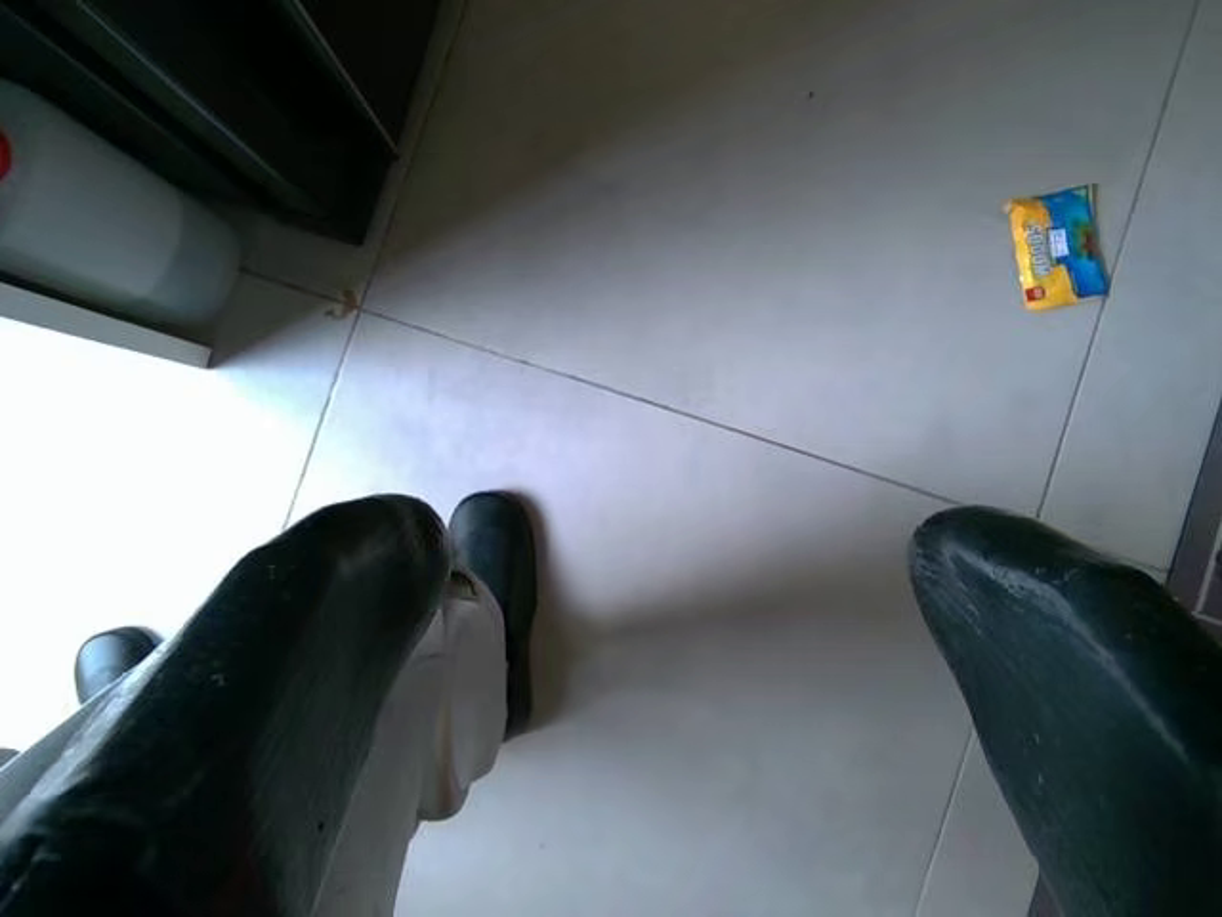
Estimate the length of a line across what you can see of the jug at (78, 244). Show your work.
True size ≈ 10.0 cm
Opposite edges: (47, 291), (134, 160)
Size in the image = √((134 - 47)² + (291 - 160)²) = 157 px
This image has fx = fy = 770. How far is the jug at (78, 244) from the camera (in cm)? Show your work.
Distance = focal length × true size / size in the image = 770 × 10.0 / 157 = 49.0 cm
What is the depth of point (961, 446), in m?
0.62
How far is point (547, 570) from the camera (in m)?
0.63
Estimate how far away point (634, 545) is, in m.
0.63
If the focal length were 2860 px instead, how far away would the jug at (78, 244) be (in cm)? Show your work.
Distance = focal length × true size / size in the image = 2860 × 10.0 / 157 = 182.2 cm
